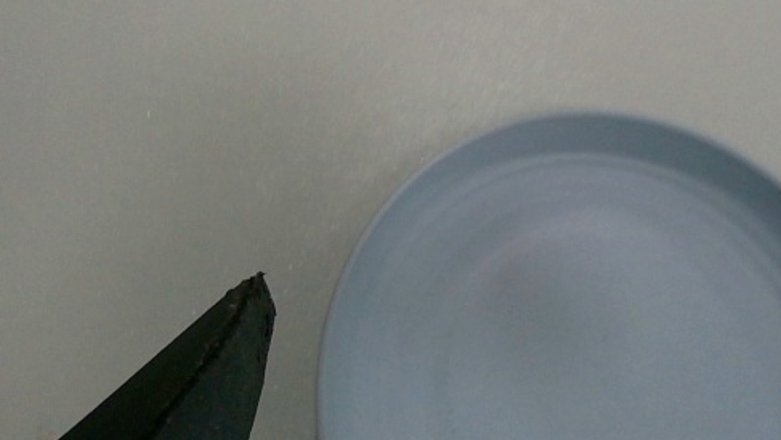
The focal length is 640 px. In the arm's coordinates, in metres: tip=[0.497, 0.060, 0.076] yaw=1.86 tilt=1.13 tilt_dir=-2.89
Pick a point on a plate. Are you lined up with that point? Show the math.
Plate: pixel (557, 333)
Spot straight below the gripper: (436, 428)
Offset right in the picture ~ 0.044 m
Offset up in the picture ~ 0.034 m
Picture right, in the arm's axes = (cos(yaw), sin(yaw)) = (cos(1.86), sin(1.86)) = (-0.285, 0.958)
Picture up, in the arm's axes = (-sin(yaw), cos(yaw)) = (-0.958, -0.285)
Move = offset right * picture right + offset up * picture up = 0.044 * (-0.285, 0.958) + 0.034 * (-0.958, -0.285) = (-0.045, 0.032) m
Goal = tip + move = (0.497, 0.060) + (-0.045, 0.032) = (0.452, 0.092) m
Distance to move = sqrt((-0.045)**2 + 0.032**2) = 0.055 m
Lined up (within 0.02 m)? 0.055 >= 0.02, so no
